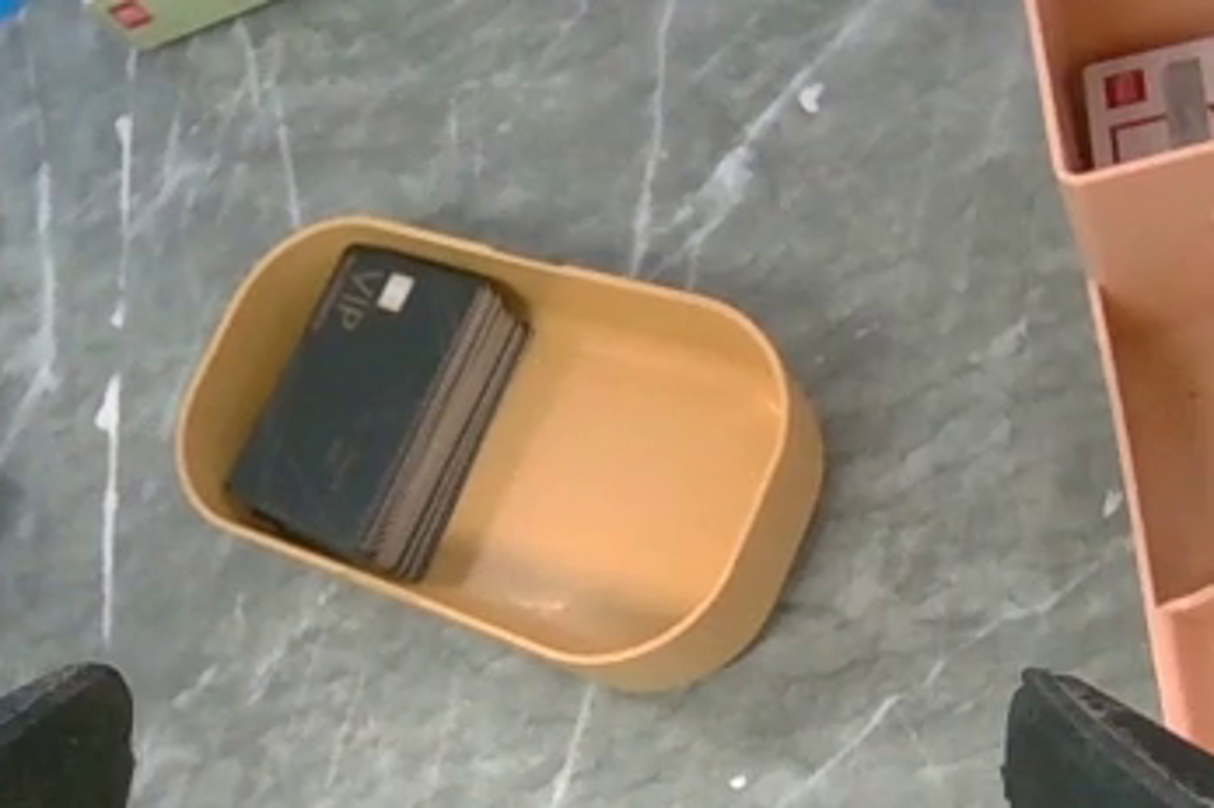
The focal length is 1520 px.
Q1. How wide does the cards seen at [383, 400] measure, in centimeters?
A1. ~6.3 centimeters.

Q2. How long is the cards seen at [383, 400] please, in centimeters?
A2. ~9.0 centimeters.

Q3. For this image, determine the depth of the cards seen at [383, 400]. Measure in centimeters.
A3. ~43.9 centimeters.

